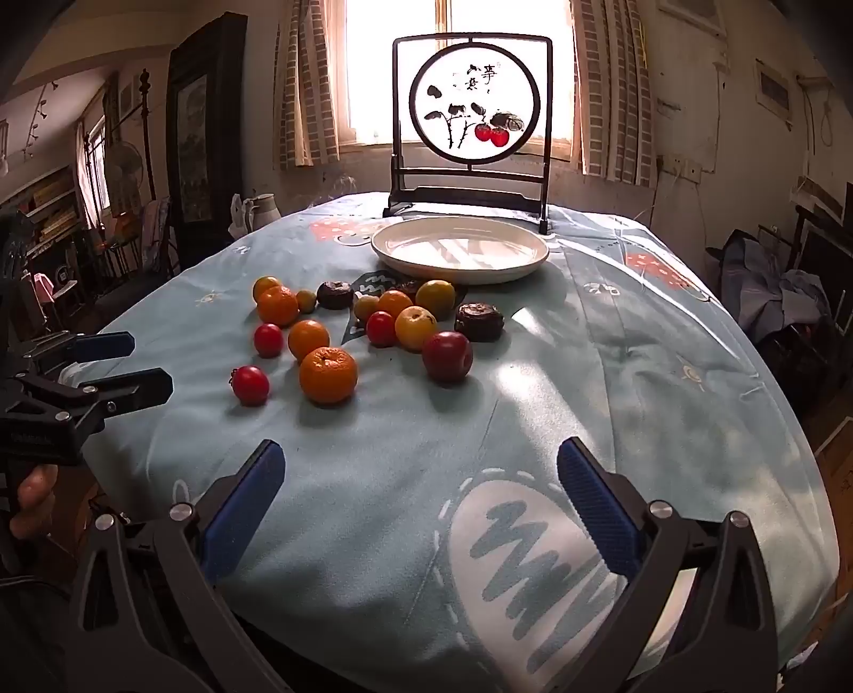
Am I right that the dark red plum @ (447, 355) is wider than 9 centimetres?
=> No
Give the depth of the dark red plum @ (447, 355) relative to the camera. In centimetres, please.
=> 24.3 centimetres
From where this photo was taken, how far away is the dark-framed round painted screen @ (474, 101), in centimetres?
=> 55.9 centimetres
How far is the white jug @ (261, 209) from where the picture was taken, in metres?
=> 1.085 metres
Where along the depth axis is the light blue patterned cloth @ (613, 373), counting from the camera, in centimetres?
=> 24.8 centimetres
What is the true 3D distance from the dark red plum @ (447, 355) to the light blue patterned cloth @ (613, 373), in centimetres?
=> 14.7 centimetres
